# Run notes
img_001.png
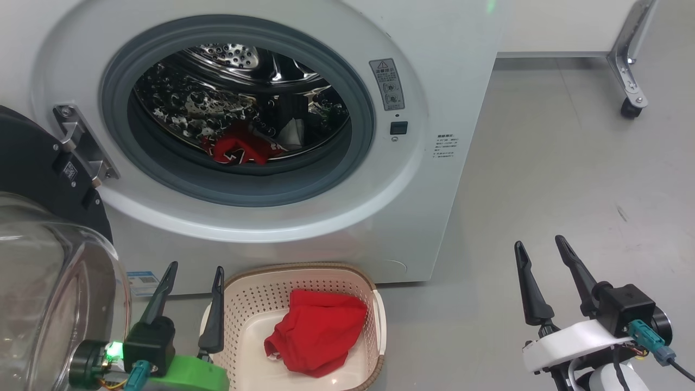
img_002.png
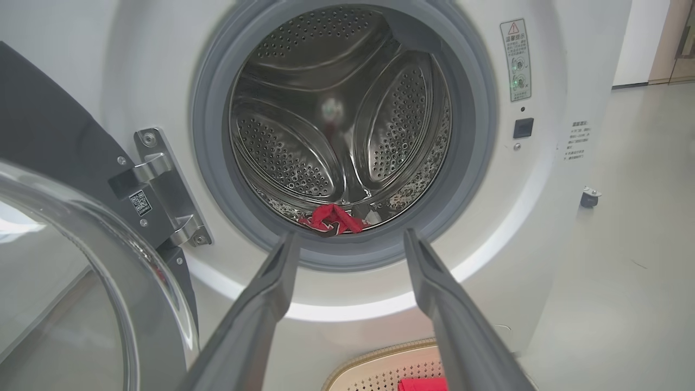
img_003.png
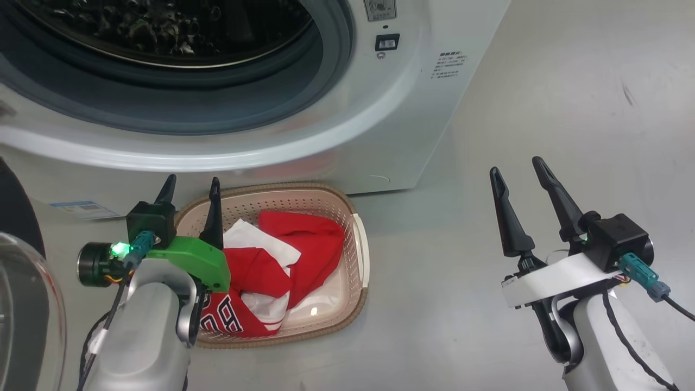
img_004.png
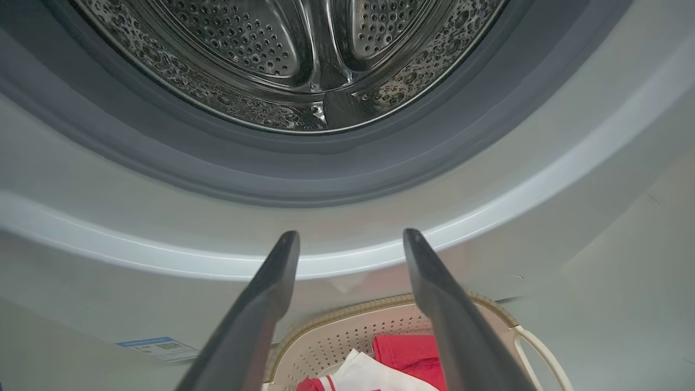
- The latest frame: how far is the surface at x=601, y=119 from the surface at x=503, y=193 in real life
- 3.1 in
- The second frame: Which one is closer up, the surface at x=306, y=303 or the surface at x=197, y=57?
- the surface at x=197, y=57
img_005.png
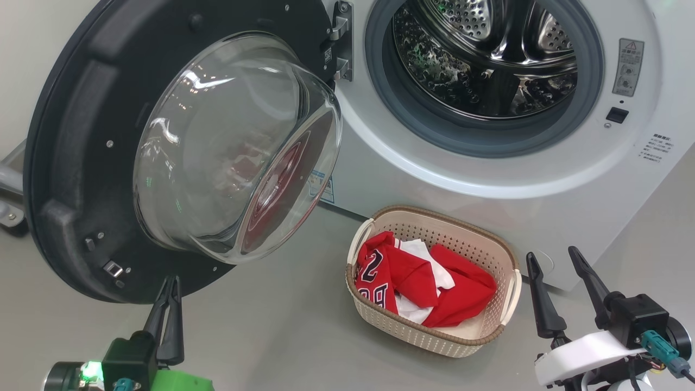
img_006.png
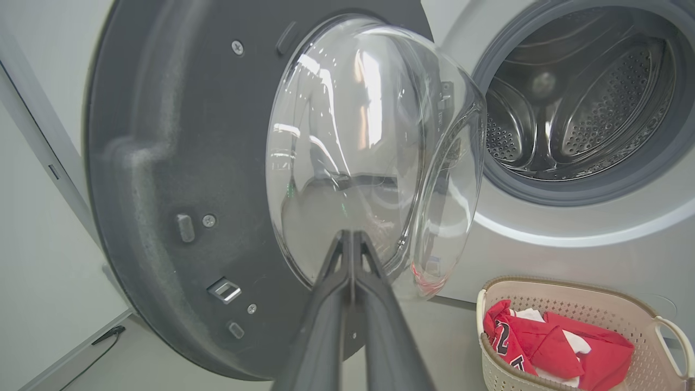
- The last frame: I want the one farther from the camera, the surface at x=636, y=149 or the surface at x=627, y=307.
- the surface at x=627, y=307
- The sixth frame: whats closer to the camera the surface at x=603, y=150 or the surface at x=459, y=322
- the surface at x=603, y=150
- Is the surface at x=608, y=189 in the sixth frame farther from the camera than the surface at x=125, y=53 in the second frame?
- yes
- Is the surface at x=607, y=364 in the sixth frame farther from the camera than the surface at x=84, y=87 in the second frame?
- yes
